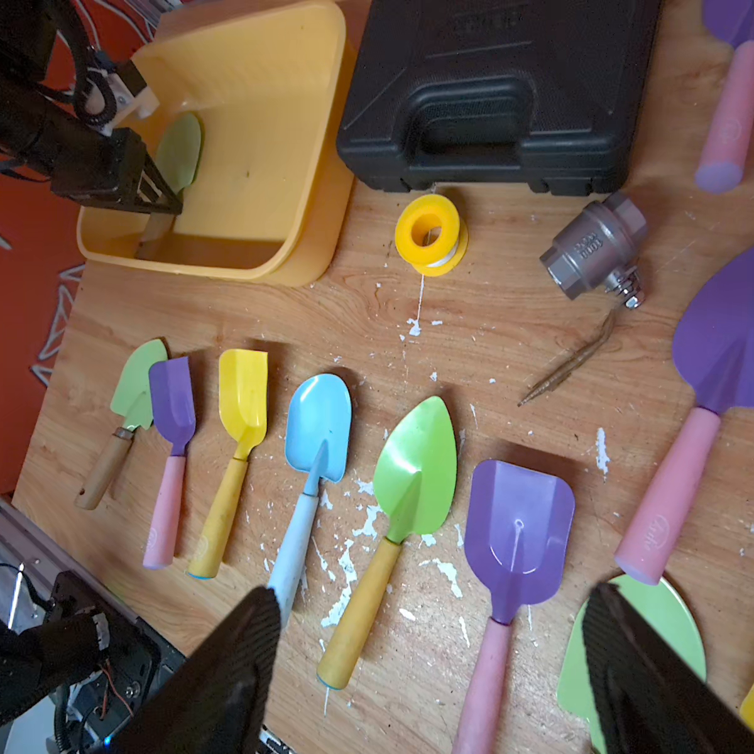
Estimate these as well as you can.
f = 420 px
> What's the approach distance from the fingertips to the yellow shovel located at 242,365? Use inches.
Around 12.6 inches to go.
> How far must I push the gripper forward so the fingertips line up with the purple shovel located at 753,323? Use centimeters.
I'd say 18.6 centimeters.
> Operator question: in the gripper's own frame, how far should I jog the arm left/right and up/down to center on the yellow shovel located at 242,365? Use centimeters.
It's 19.6 centimeters left and 10.0 centimeters down.
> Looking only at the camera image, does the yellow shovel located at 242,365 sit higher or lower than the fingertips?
In the camera image, the yellow shovel located at 242,365 appears higher than the fingertips.
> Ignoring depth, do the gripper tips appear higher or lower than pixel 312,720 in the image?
The gripper tips are higher in the image.
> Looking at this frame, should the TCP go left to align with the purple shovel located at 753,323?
no
